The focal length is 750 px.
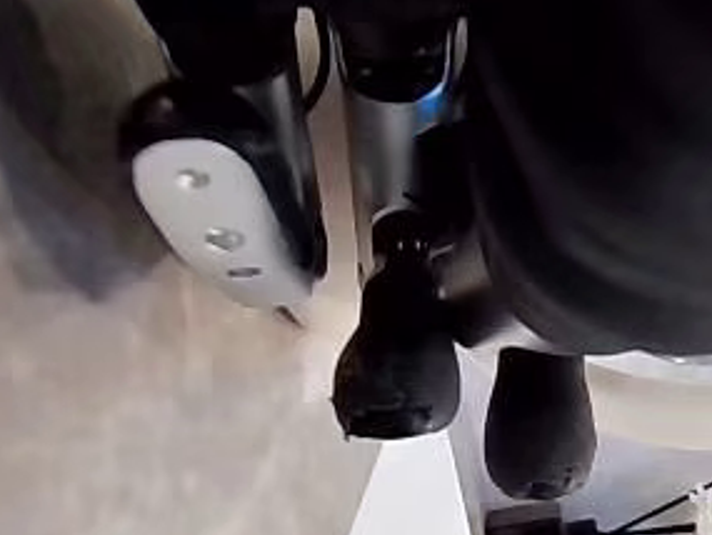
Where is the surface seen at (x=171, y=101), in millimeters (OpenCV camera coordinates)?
(-19, -18, 92)

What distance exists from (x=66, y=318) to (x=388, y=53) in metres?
0.052

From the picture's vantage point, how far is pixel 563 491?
0.365 ft

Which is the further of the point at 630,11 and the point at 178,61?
the point at 178,61

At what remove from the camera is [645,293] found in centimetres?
6.6

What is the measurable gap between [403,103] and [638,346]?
0.049 m

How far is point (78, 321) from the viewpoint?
0.104 meters

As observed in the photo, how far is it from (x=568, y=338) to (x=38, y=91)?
0.245 ft

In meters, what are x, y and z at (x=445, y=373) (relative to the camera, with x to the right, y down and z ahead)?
(0.012, 0.014, 0.101)

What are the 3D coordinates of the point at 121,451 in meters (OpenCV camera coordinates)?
(-0.030, 0.025, 0.107)

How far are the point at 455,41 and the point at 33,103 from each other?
54mm

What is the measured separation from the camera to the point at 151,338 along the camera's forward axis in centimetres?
12.0

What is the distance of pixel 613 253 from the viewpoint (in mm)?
63

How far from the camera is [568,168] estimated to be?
0.060 metres

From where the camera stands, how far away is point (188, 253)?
115mm

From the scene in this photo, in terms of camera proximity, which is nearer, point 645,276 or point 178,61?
point 645,276

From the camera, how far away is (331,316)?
17.9 cm

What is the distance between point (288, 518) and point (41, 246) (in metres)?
0.054

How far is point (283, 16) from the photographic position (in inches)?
3.44
